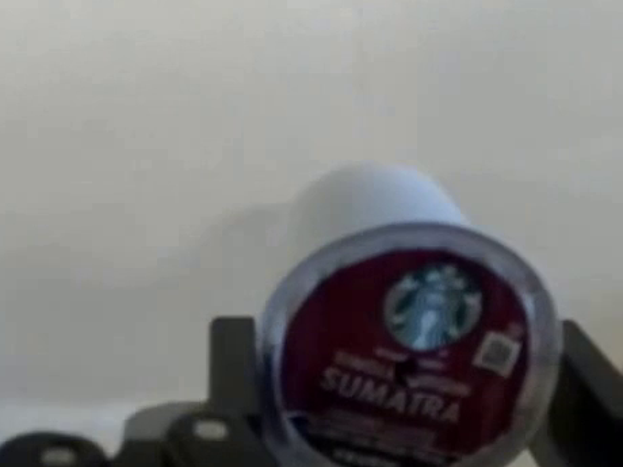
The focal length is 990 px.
which one closer to camera, the point at <396, 138> or the point at <375, 424>? point at <375, 424>
Which is farther away in this picture, the point at <526, 184> or the point at <492, 294>? point at <526, 184>
Does the point at <2, 210> sit beyond the 0.1 m mark from the camera? yes
Compare the depth of the point at <258, 466> and the point at <75, 186>; which is closer to the camera? point at <258, 466>
